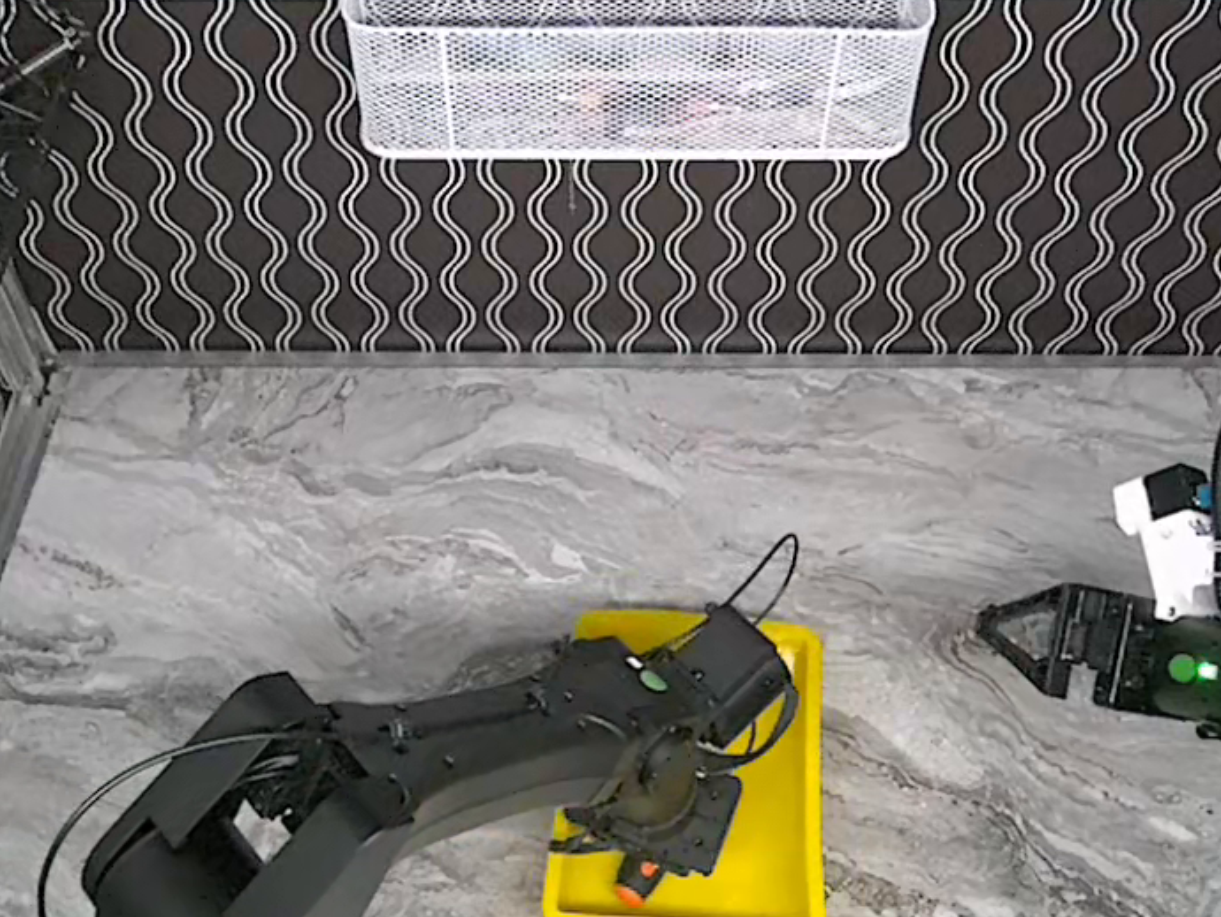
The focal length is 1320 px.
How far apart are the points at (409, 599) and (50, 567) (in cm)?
30.1
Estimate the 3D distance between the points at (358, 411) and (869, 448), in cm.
45.9
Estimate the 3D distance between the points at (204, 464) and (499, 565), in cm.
28.8
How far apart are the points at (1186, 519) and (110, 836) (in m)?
0.598
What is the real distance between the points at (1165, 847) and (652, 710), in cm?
48.0
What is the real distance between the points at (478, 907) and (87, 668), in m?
0.368
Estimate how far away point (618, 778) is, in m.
0.652
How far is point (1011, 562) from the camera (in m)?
1.093
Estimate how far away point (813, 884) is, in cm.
84.4
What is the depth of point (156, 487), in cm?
114.3
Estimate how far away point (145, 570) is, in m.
1.088
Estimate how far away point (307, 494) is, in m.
1.135
